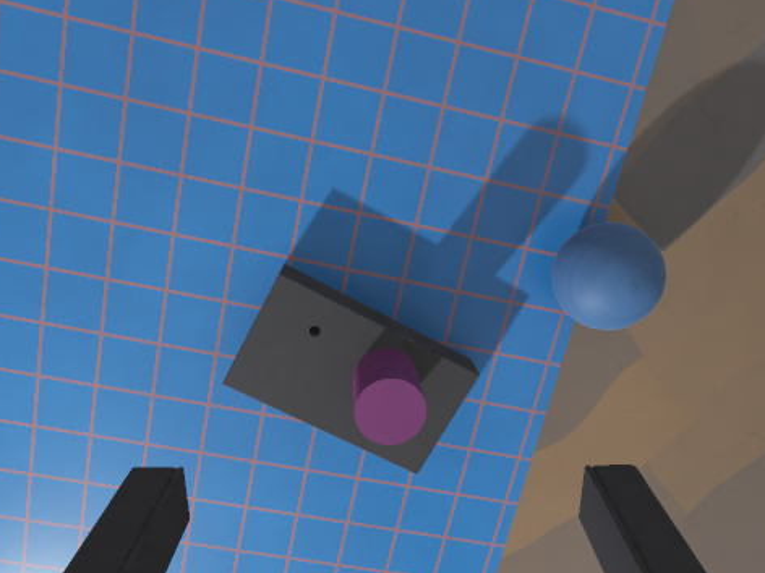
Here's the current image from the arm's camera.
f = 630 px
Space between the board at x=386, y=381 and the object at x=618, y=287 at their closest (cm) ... 4.3
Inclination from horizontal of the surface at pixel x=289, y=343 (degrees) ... 0
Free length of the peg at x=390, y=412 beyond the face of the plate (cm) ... 3.3
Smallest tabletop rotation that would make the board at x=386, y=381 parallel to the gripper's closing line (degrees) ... 29
